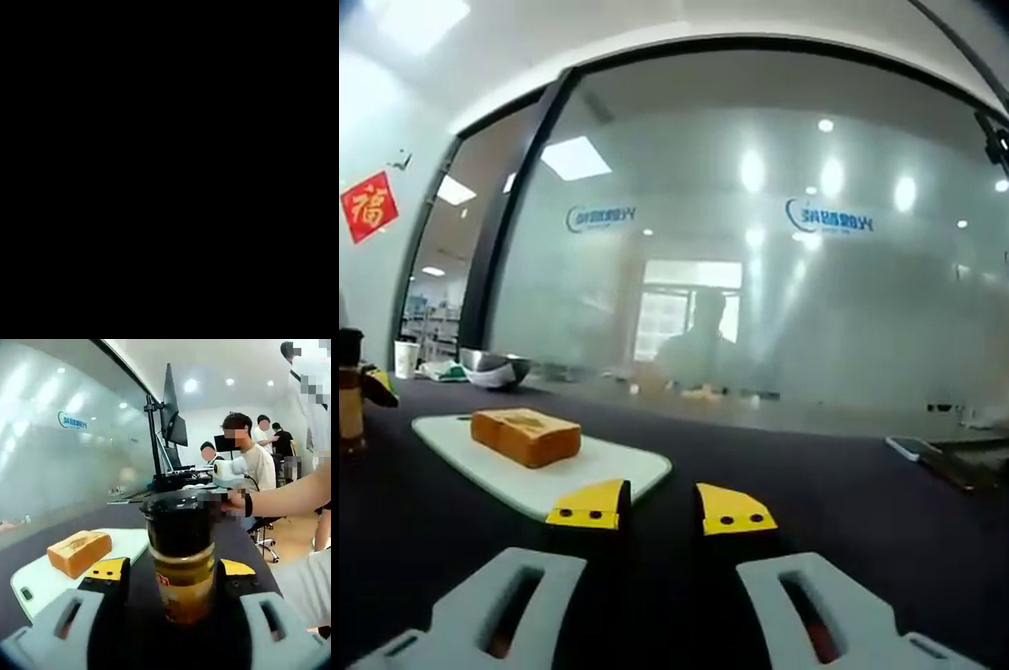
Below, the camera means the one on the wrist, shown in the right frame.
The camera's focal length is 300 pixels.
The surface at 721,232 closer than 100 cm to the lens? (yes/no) yes
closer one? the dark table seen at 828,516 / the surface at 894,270 the dark table seen at 828,516
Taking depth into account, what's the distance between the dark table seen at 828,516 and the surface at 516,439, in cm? ~29.3 cm
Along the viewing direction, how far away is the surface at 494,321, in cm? ~88.9 cm
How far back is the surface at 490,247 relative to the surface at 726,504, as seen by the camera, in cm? ~79.3 cm
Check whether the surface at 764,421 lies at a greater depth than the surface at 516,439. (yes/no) yes
